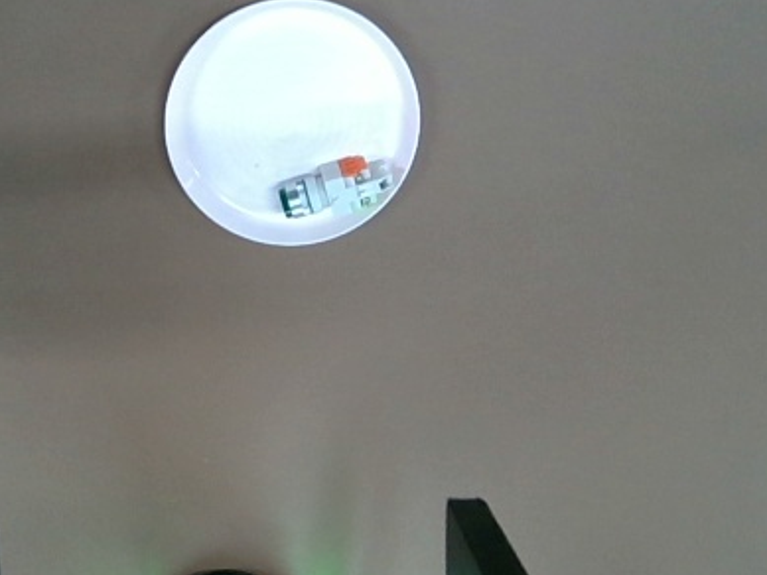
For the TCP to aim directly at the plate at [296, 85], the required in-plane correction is 3.2 cm to the right and 12.4 cm up.
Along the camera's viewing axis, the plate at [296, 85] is 55.9 cm out.
